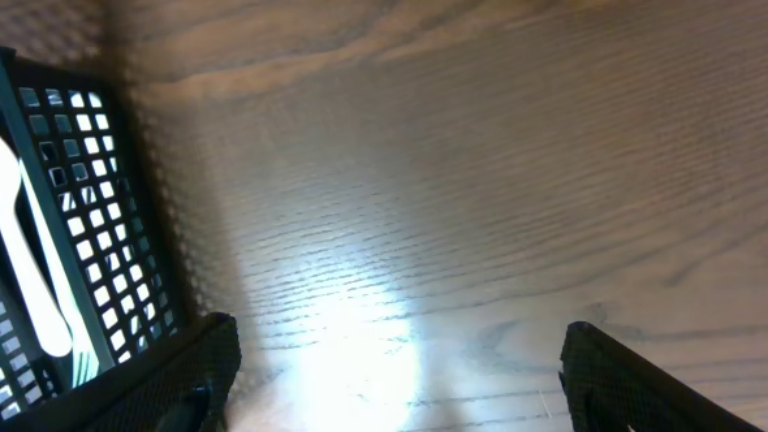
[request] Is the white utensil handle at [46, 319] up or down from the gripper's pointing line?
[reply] down
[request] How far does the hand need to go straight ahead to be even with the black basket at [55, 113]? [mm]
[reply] about 123 millimetres
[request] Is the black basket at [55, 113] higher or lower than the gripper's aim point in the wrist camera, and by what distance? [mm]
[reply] 24 millimetres up
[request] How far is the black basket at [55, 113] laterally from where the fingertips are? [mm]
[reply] 163 millimetres to the left
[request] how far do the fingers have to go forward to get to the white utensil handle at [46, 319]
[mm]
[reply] about 141 millimetres
